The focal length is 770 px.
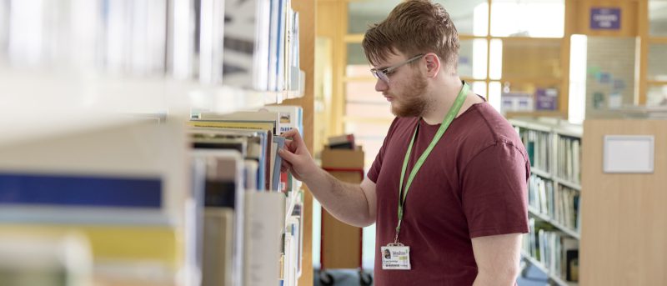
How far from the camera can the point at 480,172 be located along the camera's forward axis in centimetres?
200

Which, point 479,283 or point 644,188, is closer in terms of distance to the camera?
point 479,283

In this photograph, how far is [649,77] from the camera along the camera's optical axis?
1004 cm

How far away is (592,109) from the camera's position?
10070 mm

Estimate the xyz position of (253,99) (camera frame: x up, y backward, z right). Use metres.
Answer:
(0.07, -1.18, -0.12)

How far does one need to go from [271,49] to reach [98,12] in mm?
1043

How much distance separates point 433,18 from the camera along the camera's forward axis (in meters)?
2.22

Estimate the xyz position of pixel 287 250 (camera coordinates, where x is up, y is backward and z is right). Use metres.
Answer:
(-0.34, -2.39, -0.14)

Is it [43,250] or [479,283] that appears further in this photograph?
[479,283]

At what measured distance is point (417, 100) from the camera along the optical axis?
224 cm

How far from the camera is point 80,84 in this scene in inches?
19.5

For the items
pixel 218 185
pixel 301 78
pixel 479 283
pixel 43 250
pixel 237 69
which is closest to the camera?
pixel 43 250

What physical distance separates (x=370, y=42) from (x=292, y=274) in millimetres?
866

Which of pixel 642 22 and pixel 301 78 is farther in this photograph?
pixel 642 22

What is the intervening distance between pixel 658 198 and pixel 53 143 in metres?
5.20

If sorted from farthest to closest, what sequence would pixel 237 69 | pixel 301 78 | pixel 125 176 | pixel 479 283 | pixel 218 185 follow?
1. pixel 301 78
2. pixel 479 283
3. pixel 237 69
4. pixel 218 185
5. pixel 125 176

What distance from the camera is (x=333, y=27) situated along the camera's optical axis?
33.5ft

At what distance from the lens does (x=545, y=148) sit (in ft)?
21.5

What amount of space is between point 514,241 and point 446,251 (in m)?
0.22

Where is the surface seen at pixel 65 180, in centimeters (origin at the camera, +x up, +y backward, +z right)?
(-3, -63, -22)

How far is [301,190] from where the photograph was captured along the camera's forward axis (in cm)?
349

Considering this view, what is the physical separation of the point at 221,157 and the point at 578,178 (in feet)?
16.6

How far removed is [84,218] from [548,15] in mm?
10034
